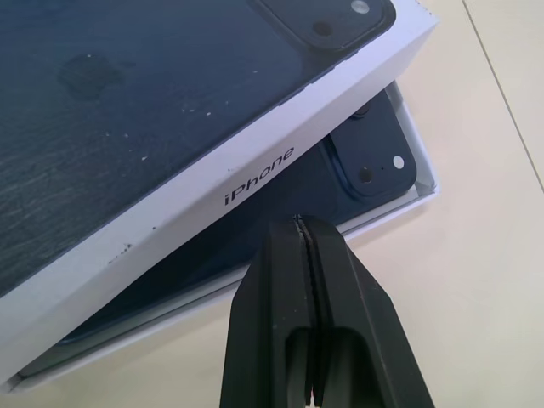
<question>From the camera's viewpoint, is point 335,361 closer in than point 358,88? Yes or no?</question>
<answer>Yes.</answer>
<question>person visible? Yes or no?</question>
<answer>No.</answer>
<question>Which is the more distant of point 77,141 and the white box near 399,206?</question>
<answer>The white box near 399,206.</answer>
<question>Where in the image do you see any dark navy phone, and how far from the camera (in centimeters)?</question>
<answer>374,162, 14.2 cm</answer>
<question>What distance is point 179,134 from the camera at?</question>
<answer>8.4 cm.</answer>
